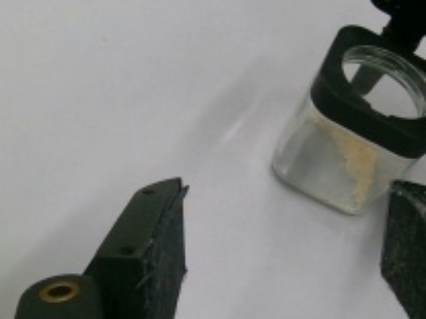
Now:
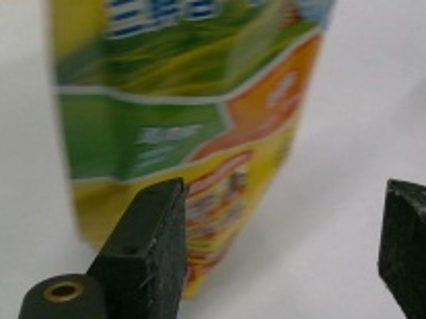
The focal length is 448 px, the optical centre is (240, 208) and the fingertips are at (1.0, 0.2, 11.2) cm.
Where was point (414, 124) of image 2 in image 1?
[205, 161]
